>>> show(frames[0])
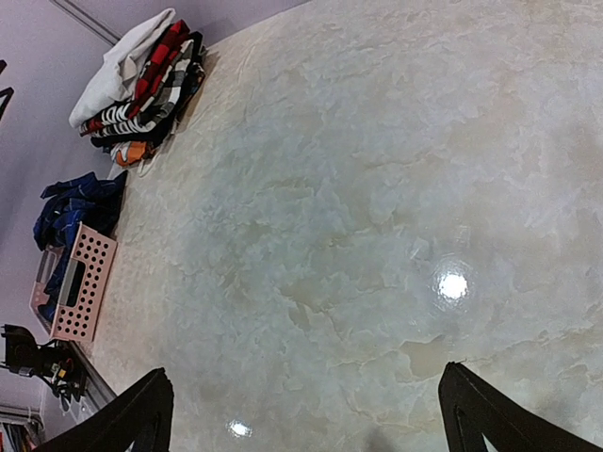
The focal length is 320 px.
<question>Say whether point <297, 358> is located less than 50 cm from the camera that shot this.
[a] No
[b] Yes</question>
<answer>b</answer>
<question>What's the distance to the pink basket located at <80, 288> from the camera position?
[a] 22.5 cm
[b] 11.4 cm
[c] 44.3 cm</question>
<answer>c</answer>
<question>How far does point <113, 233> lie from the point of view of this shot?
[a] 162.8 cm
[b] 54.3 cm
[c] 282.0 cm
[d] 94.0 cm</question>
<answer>b</answer>
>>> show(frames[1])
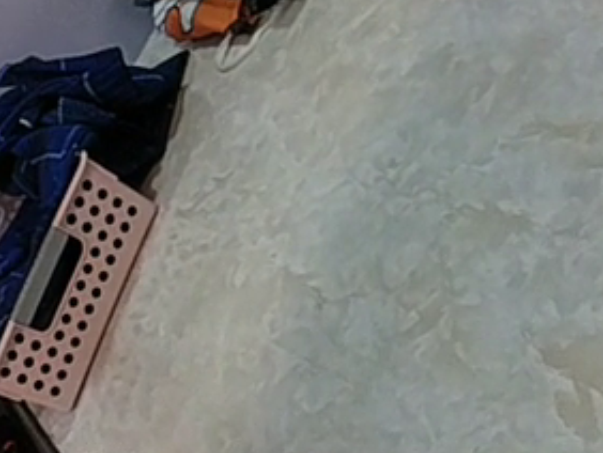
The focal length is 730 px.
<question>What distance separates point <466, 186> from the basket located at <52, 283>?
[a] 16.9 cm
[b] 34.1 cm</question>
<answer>b</answer>
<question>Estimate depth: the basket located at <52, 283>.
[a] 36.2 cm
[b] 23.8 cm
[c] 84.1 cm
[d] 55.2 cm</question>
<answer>d</answer>
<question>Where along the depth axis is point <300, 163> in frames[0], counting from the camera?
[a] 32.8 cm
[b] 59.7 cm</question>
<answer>a</answer>
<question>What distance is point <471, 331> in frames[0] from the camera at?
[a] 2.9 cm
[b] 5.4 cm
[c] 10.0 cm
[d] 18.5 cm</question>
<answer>d</answer>
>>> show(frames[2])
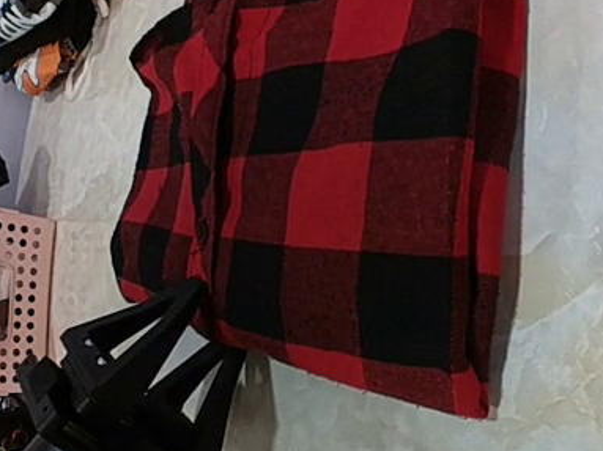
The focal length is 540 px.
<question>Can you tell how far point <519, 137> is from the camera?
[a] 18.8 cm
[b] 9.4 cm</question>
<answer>a</answer>
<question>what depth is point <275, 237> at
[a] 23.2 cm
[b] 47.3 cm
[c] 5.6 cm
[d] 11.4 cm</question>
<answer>a</answer>
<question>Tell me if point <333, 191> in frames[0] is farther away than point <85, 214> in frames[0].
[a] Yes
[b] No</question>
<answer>b</answer>
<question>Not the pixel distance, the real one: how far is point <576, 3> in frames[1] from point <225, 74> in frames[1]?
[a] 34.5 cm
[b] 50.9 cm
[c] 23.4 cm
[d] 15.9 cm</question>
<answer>a</answer>
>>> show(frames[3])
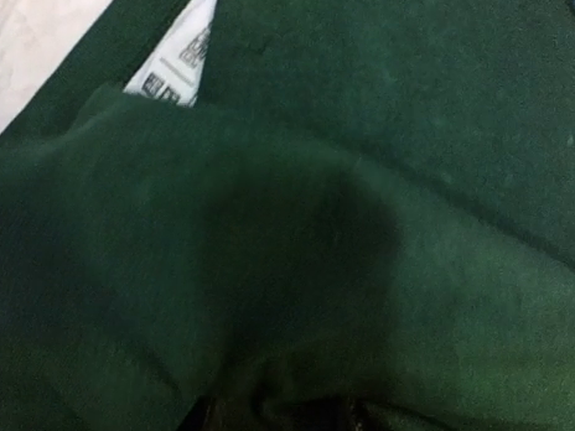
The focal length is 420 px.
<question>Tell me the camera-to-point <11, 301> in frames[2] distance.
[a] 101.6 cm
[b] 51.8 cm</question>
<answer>b</answer>
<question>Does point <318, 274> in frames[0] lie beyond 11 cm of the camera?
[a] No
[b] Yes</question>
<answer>b</answer>
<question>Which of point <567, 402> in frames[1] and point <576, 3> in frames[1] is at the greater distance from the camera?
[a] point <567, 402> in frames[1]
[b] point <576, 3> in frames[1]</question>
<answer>b</answer>
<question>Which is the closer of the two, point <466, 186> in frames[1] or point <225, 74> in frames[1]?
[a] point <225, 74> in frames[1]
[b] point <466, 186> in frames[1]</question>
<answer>b</answer>
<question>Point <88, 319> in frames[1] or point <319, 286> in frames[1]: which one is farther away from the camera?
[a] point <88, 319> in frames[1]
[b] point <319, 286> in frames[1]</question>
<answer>a</answer>
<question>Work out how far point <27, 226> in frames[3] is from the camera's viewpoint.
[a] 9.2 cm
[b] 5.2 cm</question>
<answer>a</answer>
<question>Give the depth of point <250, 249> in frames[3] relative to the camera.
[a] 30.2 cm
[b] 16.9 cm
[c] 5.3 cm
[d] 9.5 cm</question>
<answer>d</answer>
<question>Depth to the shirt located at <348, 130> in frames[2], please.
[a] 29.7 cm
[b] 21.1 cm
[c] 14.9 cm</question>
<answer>b</answer>
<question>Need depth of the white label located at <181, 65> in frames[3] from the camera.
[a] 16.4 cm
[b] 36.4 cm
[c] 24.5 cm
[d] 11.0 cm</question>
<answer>d</answer>
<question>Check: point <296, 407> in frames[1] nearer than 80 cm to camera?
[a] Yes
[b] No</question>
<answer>a</answer>
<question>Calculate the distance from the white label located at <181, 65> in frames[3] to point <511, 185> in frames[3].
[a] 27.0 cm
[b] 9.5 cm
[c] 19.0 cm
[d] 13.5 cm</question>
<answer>b</answer>
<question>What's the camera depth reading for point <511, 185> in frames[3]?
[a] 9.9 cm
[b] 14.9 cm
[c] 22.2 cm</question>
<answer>a</answer>
